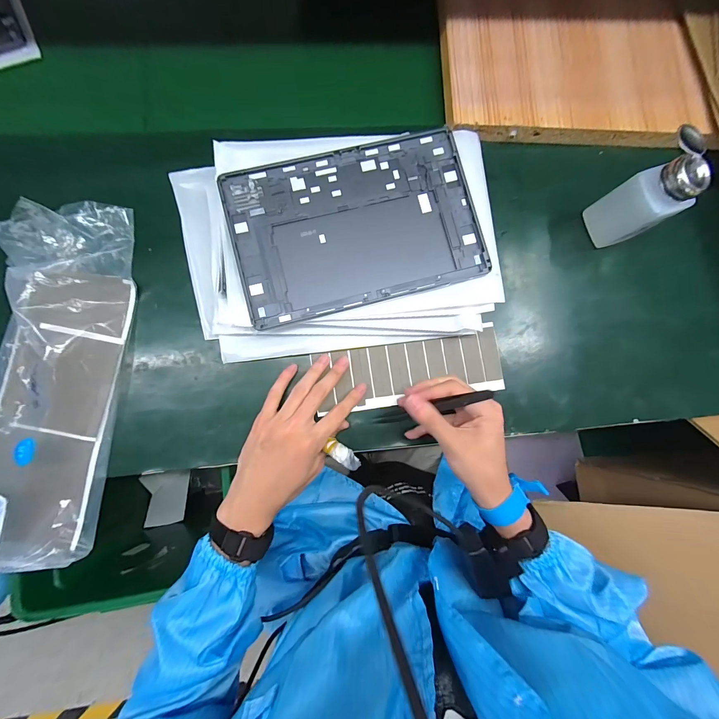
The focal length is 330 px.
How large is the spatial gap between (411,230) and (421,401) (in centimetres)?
18.2

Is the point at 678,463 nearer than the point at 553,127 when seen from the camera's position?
No

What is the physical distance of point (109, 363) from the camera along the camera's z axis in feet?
1.122

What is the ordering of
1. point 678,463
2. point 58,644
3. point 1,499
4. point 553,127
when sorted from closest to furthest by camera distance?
point 1,499, point 553,127, point 678,463, point 58,644

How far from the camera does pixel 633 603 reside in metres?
0.307

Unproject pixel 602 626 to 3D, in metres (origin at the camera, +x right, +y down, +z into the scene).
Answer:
(0.212, 0.234, 0.292)

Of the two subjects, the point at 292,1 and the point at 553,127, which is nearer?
the point at 553,127

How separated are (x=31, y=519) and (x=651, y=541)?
2.179 feet

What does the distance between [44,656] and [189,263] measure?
4.665 ft

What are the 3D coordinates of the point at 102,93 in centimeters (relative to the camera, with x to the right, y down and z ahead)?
(-32.0, -33.1, 39.6)

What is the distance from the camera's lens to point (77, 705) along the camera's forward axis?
101.4 centimetres

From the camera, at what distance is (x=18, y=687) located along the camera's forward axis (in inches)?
37.98

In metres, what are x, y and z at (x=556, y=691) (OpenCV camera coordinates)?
(0.116, 0.197, 0.198)

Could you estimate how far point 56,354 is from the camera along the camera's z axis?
1.005 feet

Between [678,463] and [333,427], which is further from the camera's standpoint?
[678,463]

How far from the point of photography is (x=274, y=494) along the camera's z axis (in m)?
0.318

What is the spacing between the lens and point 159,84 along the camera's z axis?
0.423 metres

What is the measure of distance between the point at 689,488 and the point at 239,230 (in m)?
0.638

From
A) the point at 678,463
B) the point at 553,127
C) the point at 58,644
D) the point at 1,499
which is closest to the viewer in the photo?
the point at 1,499

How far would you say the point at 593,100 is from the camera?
1.328 ft

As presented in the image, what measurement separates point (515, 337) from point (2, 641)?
5.151 feet

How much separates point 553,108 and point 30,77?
0.633 metres

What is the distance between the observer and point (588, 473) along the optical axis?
22.30 inches
